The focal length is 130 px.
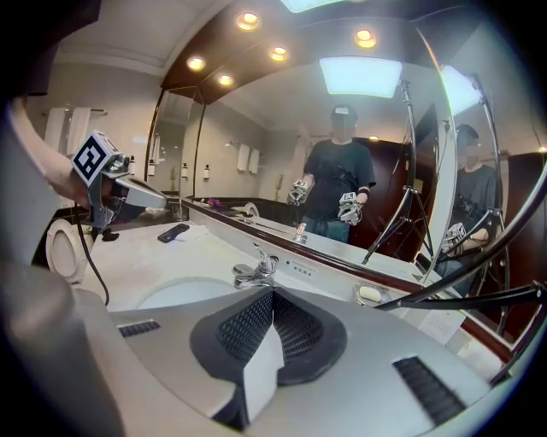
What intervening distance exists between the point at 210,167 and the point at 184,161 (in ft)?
1.031

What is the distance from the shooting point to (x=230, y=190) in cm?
171.9

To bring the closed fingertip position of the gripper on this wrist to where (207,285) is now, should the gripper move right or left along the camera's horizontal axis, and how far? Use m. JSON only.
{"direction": "left", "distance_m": 0.191}

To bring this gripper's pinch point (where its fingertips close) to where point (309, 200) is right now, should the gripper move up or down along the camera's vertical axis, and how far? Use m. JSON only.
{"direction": "up", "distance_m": 0.208}

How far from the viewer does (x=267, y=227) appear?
3.270 feet

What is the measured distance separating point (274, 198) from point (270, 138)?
1003mm

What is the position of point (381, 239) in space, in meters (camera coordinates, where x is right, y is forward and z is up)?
(0.403, 0.403, -0.073)

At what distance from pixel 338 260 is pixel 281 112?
6.634ft

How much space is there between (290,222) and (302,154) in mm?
1132

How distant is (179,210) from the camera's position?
2.647 ft

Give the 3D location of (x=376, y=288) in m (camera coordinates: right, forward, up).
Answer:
(0.275, 0.272, -0.184)

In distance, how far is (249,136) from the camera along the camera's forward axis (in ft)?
5.480

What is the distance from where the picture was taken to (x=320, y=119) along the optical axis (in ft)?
4.965

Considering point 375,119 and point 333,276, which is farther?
point 375,119

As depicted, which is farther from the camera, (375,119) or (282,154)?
(282,154)

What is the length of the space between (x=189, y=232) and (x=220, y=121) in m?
1.458

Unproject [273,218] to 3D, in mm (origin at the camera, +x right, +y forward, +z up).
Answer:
(-11, 2133, 34)

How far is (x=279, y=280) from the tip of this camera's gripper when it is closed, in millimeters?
339

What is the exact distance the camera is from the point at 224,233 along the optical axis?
1.996 feet

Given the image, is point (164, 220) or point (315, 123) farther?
point (315, 123)

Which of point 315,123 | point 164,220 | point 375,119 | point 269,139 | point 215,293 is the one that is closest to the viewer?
point 215,293

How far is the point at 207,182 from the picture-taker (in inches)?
55.47

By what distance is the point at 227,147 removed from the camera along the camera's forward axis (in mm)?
1473

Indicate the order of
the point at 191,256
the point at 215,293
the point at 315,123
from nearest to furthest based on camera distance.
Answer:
the point at 215,293 < the point at 191,256 < the point at 315,123

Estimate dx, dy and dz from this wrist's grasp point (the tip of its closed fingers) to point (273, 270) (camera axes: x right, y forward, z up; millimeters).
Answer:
(3, 236, -85)

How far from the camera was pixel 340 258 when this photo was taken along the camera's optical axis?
34.3 cm

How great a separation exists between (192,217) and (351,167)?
3.733 ft
